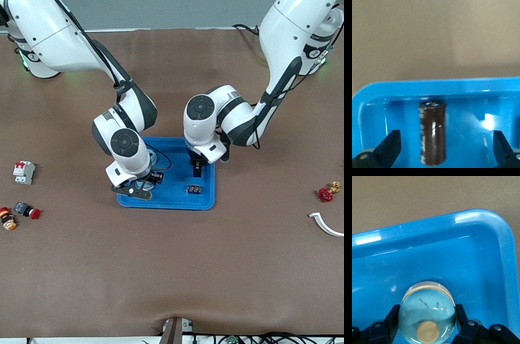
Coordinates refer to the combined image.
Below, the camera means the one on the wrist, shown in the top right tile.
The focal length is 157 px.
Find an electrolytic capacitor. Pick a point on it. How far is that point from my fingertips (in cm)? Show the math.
Where the fingertips would meet: at (447, 139), depth ≈ 16.4 cm
Electrolytic capacitor: at (432, 131), depth ≈ 14.5 cm
Ahead = object depth − fingertip depth = 14.5 − 16.4 = -1.9 cm
Right of the fingertips ≈ -1.2 cm
Down from the fingertips ≈ -1.4 cm
Total distance = √(ahead² + right² + down²) = √((-1.9)² + (-1.2)² + (-1.4)²) = 2.6 cm
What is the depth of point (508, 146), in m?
0.121
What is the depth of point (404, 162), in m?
0.185
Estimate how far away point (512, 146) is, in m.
0.183
